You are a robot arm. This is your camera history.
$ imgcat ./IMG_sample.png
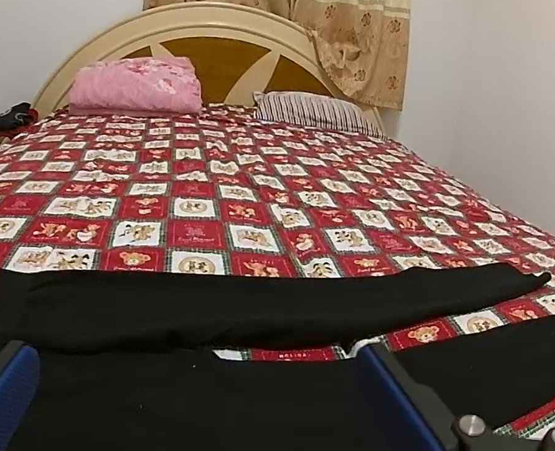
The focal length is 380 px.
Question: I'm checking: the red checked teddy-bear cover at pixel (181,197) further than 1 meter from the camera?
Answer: No.

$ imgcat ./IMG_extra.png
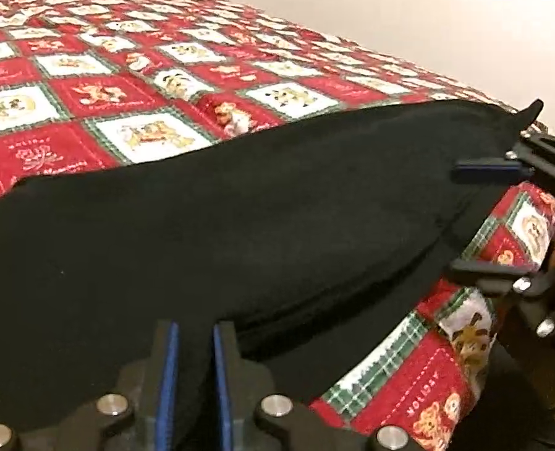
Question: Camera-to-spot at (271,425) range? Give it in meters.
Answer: 0.07

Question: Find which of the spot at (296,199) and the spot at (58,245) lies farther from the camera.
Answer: spot at (296,199)

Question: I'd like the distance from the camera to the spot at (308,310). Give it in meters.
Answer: 0.16

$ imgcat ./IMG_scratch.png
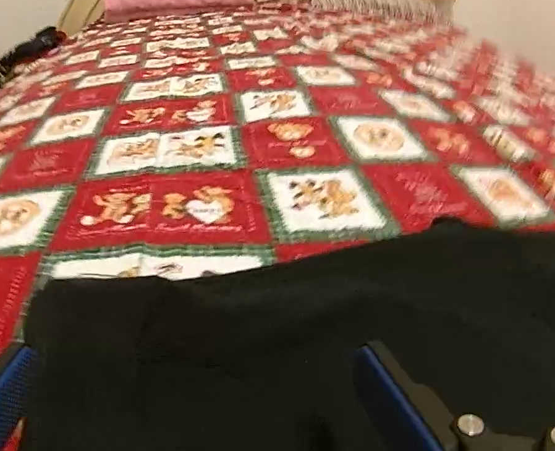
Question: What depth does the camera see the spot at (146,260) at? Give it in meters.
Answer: 0.22

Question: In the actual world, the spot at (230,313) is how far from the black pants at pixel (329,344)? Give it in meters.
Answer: 0.05

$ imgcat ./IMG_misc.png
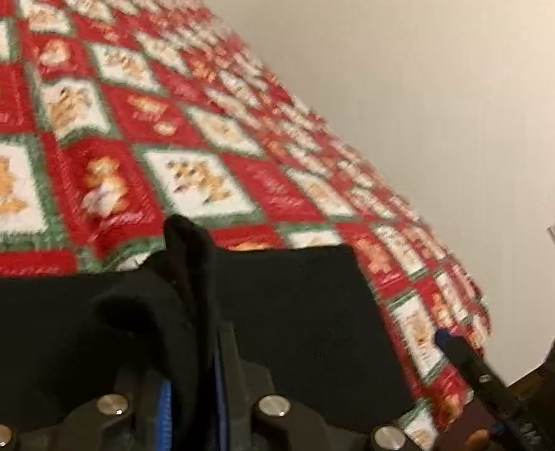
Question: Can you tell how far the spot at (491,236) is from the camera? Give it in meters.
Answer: 1.33

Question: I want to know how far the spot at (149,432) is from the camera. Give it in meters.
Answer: 0.07

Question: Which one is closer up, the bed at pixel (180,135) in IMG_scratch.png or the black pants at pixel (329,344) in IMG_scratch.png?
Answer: black pants

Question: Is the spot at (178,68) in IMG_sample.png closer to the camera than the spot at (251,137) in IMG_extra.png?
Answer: No.

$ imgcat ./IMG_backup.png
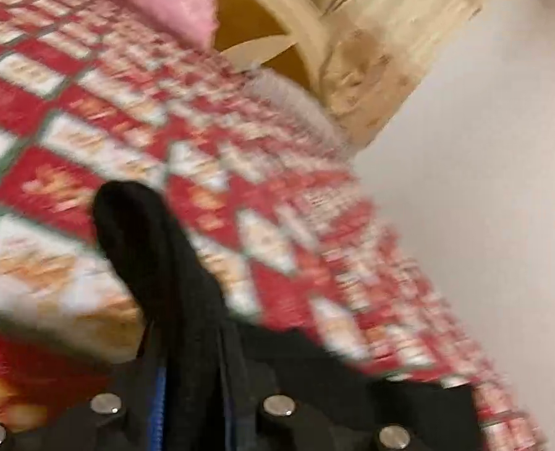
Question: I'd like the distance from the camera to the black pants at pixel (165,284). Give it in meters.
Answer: 0.11

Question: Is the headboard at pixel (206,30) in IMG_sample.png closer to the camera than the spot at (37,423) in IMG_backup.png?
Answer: No.

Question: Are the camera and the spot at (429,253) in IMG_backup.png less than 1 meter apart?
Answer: No.

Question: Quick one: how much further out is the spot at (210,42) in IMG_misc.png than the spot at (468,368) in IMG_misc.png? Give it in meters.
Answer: 0.52

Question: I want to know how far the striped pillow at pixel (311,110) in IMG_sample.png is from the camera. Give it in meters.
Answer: 1.66

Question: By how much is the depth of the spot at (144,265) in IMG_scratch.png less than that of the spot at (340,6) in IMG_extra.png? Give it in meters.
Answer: 1.36

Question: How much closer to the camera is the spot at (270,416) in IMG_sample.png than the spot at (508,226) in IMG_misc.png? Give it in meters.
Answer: 0.99

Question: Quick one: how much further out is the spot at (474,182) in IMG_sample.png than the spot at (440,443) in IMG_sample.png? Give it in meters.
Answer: 2.07

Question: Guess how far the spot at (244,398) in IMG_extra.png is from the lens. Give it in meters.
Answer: 0.08

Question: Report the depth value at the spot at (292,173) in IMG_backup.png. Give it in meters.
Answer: 0.81

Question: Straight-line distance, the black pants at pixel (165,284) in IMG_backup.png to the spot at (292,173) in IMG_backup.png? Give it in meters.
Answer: 0.71

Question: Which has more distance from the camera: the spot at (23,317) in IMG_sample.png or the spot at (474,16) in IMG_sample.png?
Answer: spot at (474,16) in IMG_sample.png

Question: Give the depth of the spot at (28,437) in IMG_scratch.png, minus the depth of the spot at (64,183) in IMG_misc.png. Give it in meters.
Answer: -0.10

